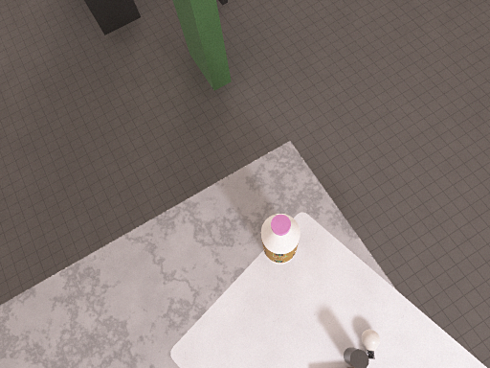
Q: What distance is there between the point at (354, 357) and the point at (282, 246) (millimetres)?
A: approximately 214 mm
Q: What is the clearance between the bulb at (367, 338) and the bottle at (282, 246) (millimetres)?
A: approximately 177 mm
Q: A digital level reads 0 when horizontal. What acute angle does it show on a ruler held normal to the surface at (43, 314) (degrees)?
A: approximately 90 deg
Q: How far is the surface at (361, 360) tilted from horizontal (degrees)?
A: approximately 0 deg
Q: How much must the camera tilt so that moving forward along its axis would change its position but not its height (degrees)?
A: approximately 69 deg
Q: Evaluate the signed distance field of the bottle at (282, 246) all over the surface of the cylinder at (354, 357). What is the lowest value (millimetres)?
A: approximately 181 mm
